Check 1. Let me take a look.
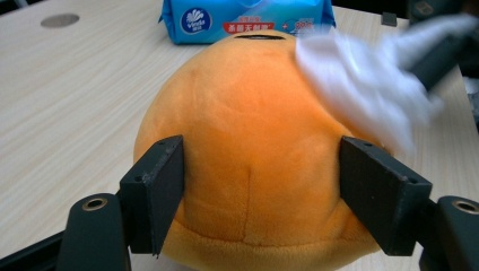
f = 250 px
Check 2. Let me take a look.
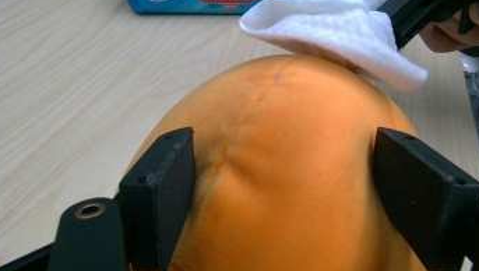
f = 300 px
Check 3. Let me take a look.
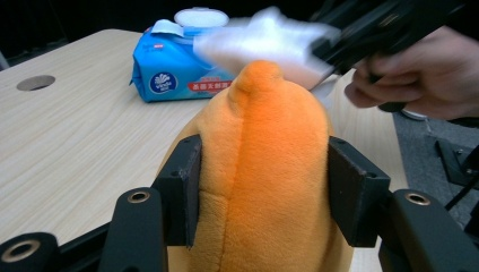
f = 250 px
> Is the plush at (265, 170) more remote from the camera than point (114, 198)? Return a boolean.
false
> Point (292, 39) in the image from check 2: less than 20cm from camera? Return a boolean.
true
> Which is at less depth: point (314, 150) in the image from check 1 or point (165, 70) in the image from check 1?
point (314, 150) in the image from check 1
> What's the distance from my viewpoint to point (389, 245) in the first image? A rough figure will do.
7cm
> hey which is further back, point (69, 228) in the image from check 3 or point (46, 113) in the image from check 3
point (46, 113) in the image from check 3
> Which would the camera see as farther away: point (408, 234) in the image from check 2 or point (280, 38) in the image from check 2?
point (280, 38) in the image from check 2
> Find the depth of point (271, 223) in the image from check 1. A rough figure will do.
8cm
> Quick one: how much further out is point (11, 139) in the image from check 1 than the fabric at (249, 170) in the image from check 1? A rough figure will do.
12cm
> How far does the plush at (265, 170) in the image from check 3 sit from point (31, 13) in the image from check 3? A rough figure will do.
203cm
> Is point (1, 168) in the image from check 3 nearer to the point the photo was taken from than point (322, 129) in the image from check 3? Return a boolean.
false
